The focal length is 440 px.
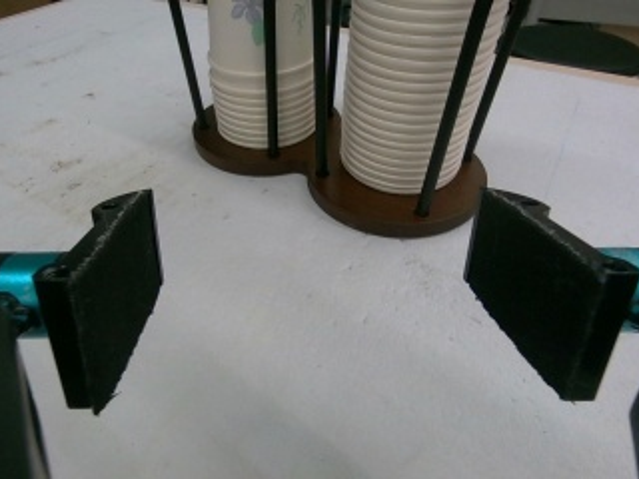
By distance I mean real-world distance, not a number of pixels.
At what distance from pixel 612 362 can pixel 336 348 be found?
0.111m

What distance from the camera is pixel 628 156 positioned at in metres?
0.299

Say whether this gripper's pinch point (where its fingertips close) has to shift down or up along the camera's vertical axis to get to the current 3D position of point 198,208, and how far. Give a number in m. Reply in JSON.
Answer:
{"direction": "up", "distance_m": 0.025}

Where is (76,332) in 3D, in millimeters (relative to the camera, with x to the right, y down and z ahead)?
(-39, 15, 65)

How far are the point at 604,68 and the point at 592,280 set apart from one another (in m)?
1.041

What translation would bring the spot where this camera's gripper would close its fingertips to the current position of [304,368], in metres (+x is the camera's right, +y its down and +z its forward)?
(-0.005, 0.047, 0.067)

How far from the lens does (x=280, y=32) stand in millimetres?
240

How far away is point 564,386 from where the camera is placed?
8.2 centimetres

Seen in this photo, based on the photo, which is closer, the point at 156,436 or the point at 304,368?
the point at 156,436

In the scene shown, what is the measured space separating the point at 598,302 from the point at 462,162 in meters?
0.207

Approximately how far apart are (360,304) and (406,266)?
3.5cm

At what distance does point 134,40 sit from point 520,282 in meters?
0.513

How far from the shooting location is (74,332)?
65mm

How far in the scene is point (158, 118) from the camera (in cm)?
33.7

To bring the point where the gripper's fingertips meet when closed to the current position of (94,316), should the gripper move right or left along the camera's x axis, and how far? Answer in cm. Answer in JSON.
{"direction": "left", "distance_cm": 3.6}

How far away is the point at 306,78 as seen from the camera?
0.892 feet

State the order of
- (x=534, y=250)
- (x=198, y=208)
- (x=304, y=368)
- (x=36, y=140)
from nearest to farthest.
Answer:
1. (x=534, y=250)
2. (x=304, y=368)
3. (x=198, y=208)
4. (x=36, y=140)

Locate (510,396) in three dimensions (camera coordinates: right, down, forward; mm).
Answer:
(73, 60, 174)

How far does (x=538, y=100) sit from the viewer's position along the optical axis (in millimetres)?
355

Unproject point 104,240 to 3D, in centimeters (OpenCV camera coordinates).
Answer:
(-4.0, 0.0, 7.7)

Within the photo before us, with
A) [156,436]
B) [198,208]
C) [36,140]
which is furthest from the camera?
[36,140]

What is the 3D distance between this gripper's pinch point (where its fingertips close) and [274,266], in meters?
0.111

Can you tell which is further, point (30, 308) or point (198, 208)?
point (198, 208)

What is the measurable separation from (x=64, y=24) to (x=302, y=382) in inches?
22.64

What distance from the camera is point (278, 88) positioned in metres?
0.258

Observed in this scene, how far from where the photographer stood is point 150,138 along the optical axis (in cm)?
31.5

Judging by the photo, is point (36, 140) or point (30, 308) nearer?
point (30, 308)
